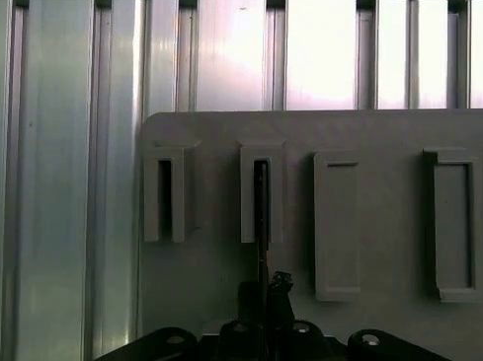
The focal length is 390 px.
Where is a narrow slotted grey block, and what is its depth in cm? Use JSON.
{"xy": [458, 240], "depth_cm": 15.5}
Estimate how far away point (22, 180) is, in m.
0.179
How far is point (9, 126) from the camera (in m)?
0.180
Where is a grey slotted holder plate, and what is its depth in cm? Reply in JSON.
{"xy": [410, 213], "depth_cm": 16.5}
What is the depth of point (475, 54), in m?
0.169
